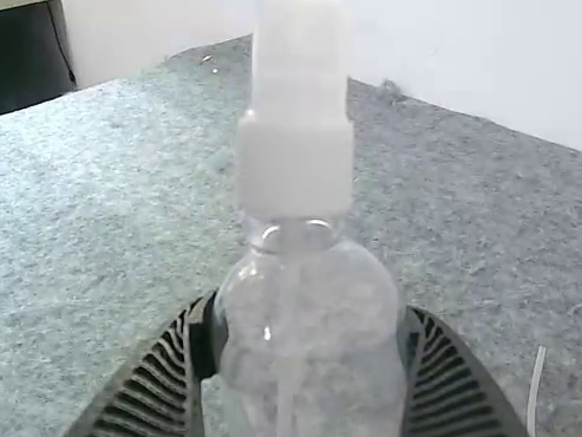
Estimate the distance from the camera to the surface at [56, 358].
30.2 centimeters

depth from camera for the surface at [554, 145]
44.5 centimeters

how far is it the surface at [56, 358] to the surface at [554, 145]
40.6 centimeters

